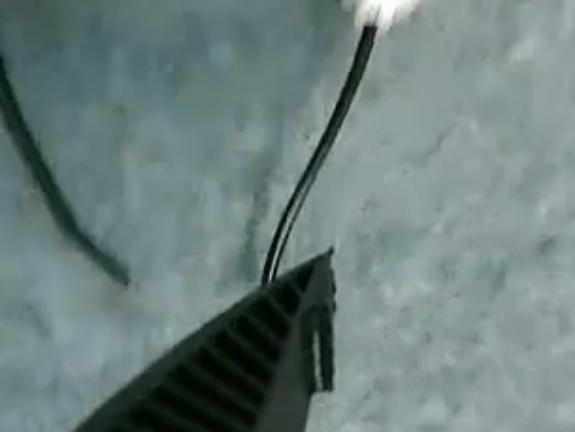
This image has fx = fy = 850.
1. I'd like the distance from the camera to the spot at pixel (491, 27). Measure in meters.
~0.263 meters
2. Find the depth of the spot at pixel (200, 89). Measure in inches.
~12.1 inches
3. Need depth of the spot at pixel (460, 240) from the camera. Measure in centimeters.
~24.6 centimeters
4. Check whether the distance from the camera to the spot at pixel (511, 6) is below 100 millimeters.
nope
